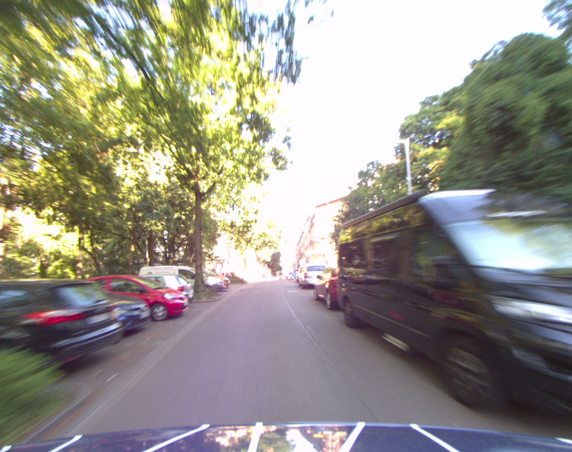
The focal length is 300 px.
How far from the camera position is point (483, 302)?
296 cm

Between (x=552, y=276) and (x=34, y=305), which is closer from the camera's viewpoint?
(x=552, y=276)

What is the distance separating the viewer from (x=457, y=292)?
10.4 feet

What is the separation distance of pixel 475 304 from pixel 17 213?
20523mm

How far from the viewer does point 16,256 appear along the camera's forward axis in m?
15.0

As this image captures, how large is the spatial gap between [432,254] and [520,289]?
3.51 ft

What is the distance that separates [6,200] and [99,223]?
567 cm

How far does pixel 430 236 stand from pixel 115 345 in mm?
5101

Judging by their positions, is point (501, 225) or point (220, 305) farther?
point (220, 305)

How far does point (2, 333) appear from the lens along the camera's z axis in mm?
3446

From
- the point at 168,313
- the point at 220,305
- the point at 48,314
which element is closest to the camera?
the point at 48,314

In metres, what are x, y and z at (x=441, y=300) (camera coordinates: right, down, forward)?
(1.65, 0.81, 3.29)

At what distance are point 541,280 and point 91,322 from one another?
18.8 feet

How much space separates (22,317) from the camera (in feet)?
12.0

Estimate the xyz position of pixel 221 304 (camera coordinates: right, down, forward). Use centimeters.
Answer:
(-300, 358, 1322)

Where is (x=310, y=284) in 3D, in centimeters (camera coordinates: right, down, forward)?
(133, 337, 1712)

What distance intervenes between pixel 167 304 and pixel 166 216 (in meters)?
16.7

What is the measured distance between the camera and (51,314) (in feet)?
12.3

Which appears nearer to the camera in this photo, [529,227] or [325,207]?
[529,227]

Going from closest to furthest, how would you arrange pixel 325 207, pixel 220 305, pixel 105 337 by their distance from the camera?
pixel 105 337 → pixel 220 305 → pixel 325 207

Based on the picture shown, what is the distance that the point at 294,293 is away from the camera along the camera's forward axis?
1625cm

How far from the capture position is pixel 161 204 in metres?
25.0

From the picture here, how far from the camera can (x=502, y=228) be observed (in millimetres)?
3755
